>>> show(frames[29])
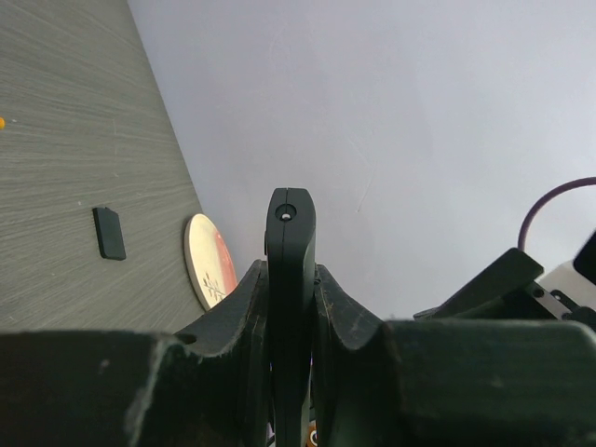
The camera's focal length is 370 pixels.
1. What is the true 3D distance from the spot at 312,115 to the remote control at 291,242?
27.5 inches
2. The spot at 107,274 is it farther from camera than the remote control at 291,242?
yes
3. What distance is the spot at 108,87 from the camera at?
20.1 inches
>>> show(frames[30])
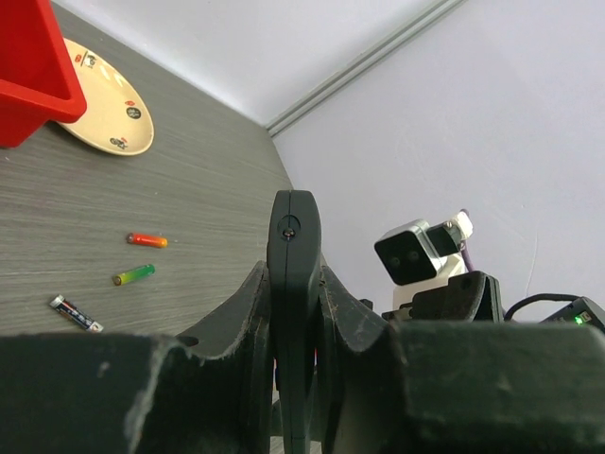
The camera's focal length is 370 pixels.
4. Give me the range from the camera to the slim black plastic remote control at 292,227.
4.1 inches
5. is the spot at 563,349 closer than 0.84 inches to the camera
no
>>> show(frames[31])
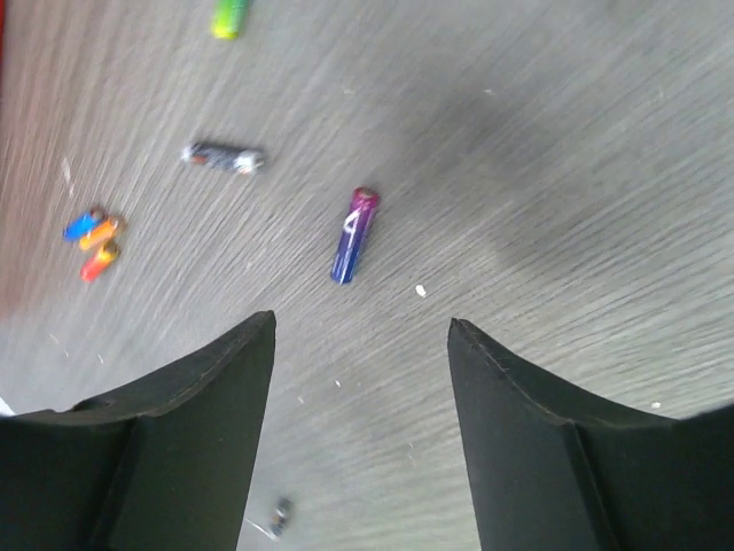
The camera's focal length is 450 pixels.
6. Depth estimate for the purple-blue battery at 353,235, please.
7.3 inches
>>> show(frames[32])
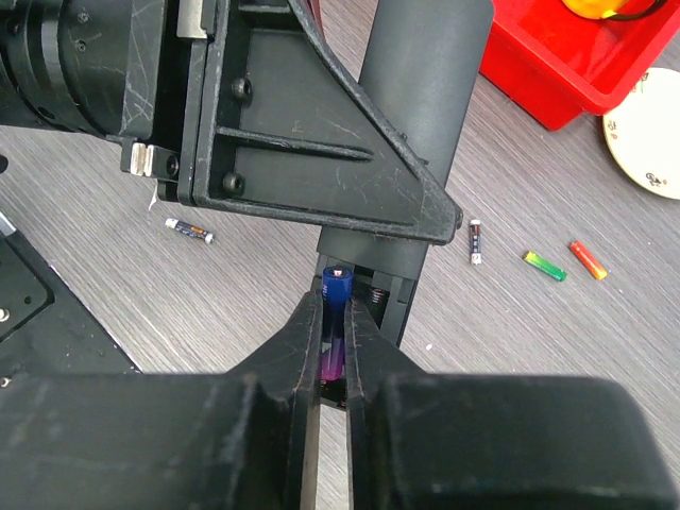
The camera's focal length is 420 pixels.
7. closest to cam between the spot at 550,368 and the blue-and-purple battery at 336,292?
the blue-and-purple battery at 336,292
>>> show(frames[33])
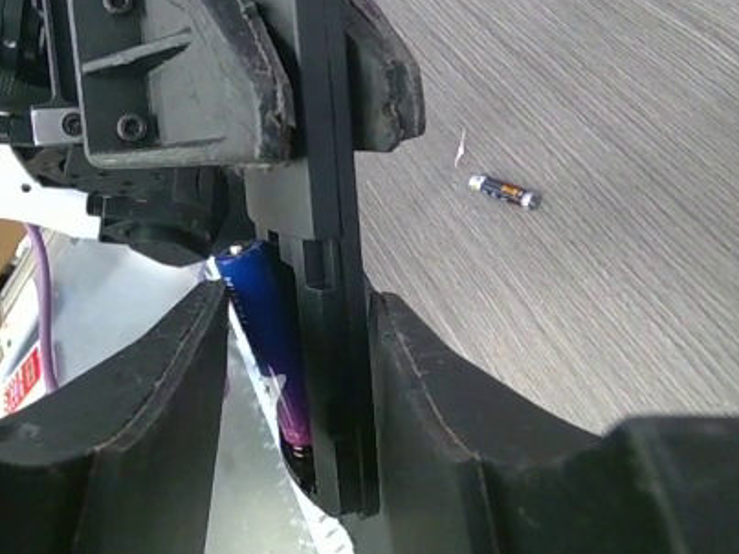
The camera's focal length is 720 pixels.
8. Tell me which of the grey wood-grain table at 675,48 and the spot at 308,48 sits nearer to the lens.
the spot at 308,48
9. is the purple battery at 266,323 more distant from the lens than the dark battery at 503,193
no
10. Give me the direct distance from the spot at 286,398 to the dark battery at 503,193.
10.6 inches
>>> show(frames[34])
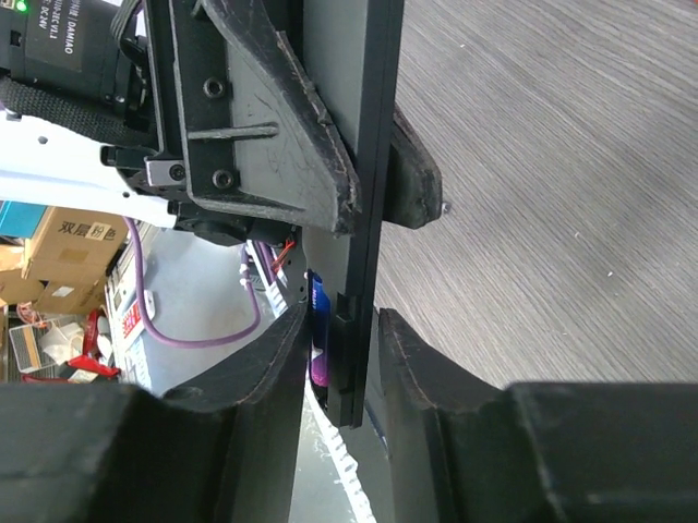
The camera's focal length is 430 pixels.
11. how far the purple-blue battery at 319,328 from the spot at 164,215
11.8 inches
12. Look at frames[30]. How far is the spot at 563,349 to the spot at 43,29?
15.9 inches
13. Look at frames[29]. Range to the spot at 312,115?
29.6 inches
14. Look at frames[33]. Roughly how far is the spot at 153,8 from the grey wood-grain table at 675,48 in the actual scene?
10.9 inches
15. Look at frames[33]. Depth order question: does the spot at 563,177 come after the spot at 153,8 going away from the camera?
yes
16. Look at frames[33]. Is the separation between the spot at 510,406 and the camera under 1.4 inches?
no
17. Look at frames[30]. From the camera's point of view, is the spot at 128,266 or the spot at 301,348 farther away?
the spot at 128,266
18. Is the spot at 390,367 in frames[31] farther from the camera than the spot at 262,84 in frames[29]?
no
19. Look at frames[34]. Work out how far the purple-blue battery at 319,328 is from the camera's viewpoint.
5.4 inches
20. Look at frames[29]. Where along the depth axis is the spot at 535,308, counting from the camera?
9.0 inches
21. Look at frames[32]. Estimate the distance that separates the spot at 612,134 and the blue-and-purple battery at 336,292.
17.2 inches
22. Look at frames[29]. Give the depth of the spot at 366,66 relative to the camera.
29.0 inches
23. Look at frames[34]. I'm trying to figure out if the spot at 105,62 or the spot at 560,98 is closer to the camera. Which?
the spot at 105,62
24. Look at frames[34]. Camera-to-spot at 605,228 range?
11.2 inches
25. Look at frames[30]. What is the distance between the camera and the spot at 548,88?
26.6 inches
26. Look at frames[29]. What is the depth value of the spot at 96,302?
13.7 inches
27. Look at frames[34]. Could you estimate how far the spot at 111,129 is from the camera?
8.5 inches
